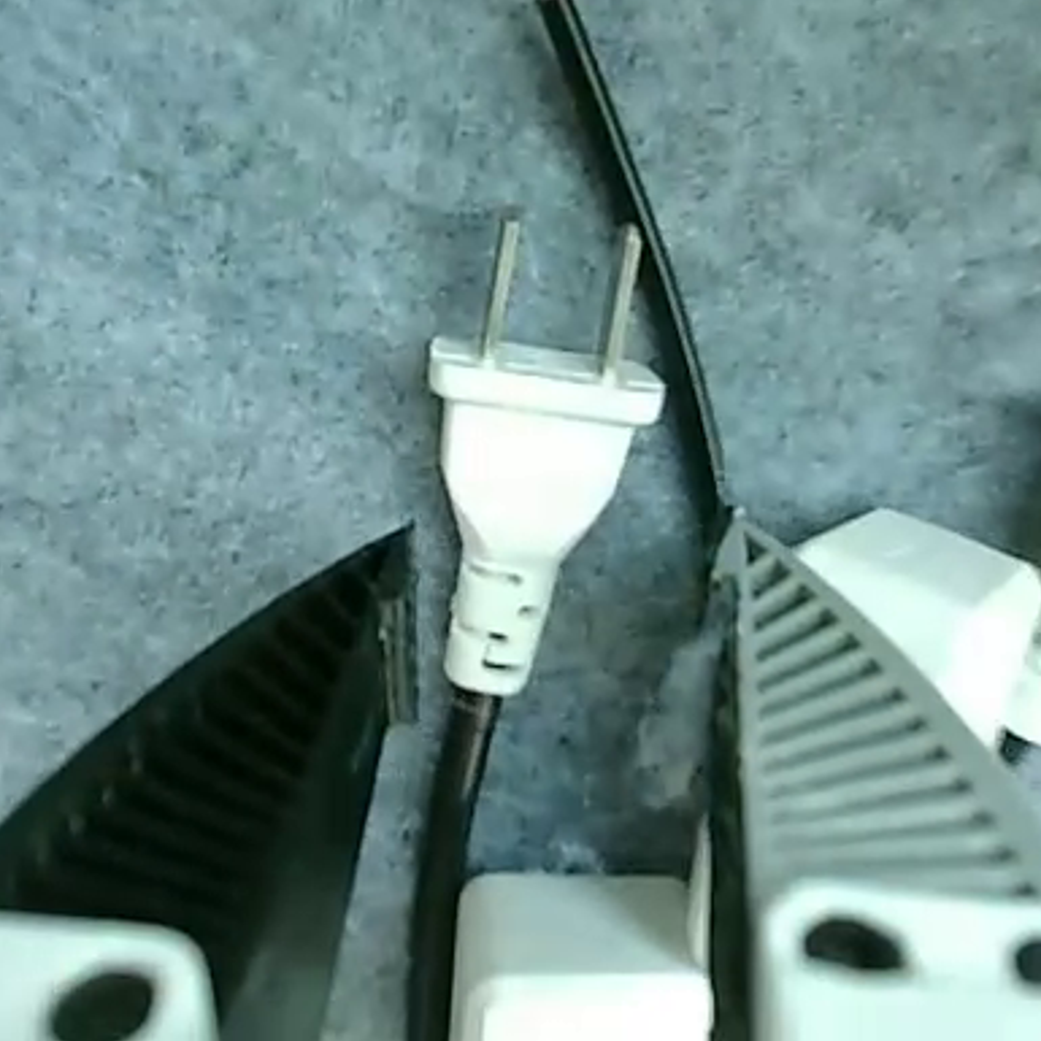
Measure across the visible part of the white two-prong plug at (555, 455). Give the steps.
Physical size ≈ 1.9 cm
Edges: (441, 462), (627, 451)
Apparent size = √((627 − 441)² + (462 − 451)²) = 186 px
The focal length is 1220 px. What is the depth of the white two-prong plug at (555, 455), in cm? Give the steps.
Distance = focal length × physical size / apparent size = 1220 × 1.9 / 186 = 12.5 cm
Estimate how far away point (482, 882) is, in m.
0.143
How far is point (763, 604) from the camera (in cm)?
11.0
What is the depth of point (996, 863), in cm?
8.1
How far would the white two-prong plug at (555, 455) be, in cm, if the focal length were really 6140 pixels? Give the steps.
Distance = focal length × physical size / apparent size = 6140 × 1.9 / 186 = 62.7 cm
